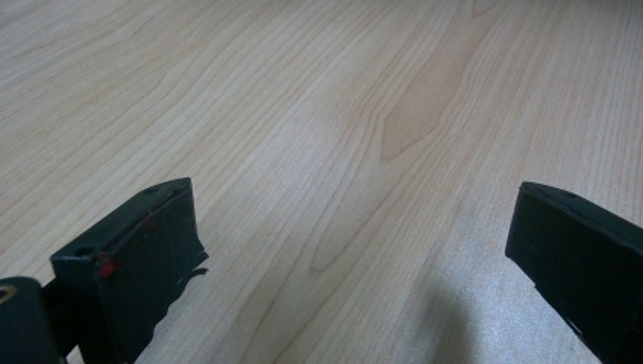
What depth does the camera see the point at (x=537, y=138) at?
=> 5.9 inches
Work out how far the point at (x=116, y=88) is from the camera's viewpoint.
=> 7.0 inches
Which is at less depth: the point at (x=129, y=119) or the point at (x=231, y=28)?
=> the point at (x=129, y=119)
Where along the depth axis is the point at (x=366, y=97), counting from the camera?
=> 6.6 inches
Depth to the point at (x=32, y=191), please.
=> 5.6 inches
